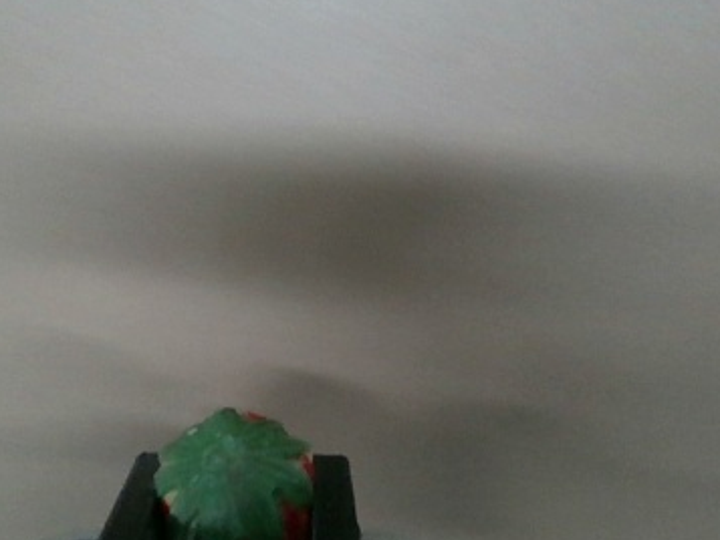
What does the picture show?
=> A gripper's black fingers hold a green-topped red object, like a strawberry, in front of a blurry, shadowed grey surface.
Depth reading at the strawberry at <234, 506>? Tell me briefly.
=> The range from the camera to the strawberry at <234, 506> is 13.6 centimetres.
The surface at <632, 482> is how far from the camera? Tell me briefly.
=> The surface at <632, 482> lies at roughly 20.3 centimetres from the camera.
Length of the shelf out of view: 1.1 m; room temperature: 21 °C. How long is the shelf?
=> 1.1 m long
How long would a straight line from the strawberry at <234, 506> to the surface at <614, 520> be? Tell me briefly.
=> Measured in 3D, the distance from the strawberry at <234, 506> to the surface at <614, 520> is 11.2 centimetres.
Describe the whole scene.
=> Two black gripper fingers at the bottom of the view hold a red object with a green, leafy-looking top, like a strawberry. Behind it is a plain, pale grey surface with soft, blurry shadows across it.
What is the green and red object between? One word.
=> Fingers
